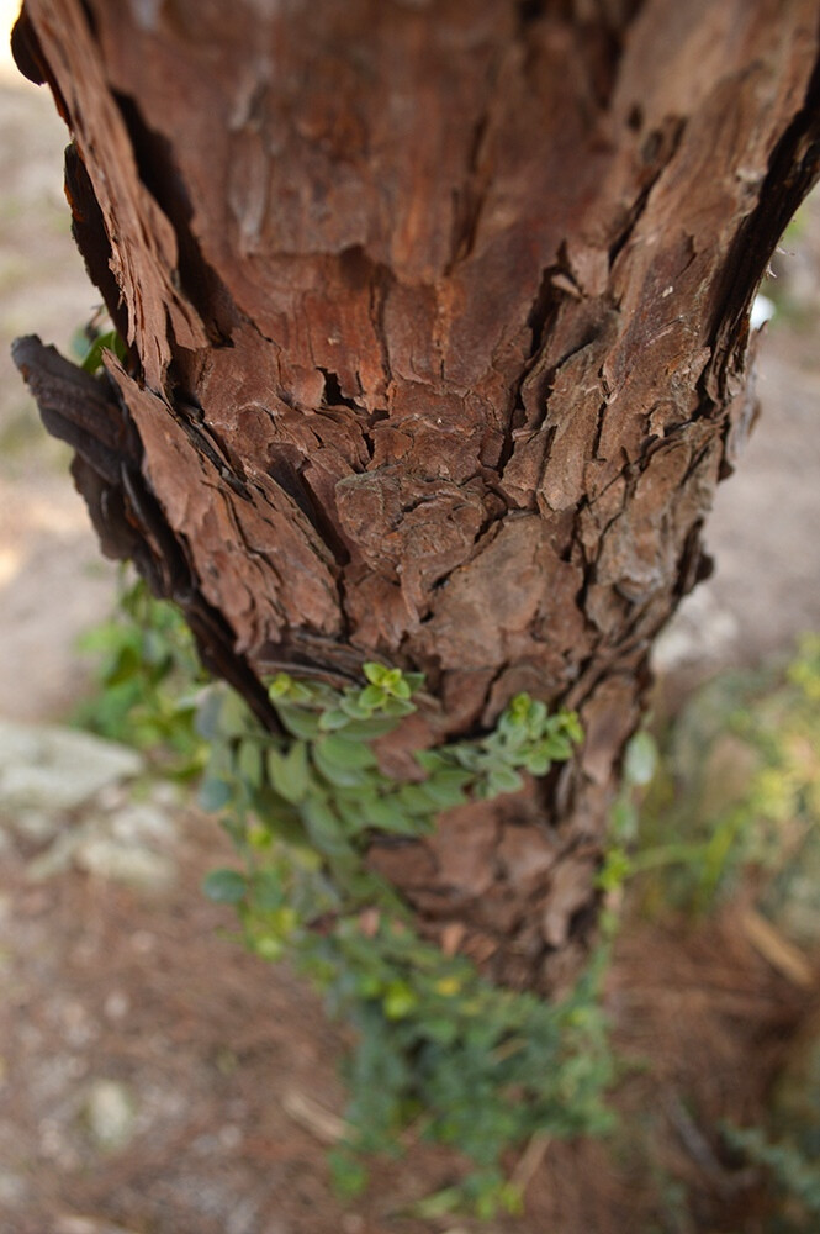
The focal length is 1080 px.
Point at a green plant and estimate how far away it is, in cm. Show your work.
Pixel: (359, 916)
Edge pixels: (142, 590), (537, 1133)
Size in pixels = sqrt((537 - 142)^2 + (1133 - 590)^2) = 671 px
Actual size: about 60.0 cm
Distance from the camera = focal length * actual size / size in pixels = 1080 * 60.0 / 671 = 96.6 cm
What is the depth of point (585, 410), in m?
0.60
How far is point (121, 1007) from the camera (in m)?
1.35
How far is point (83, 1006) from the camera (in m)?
1.35
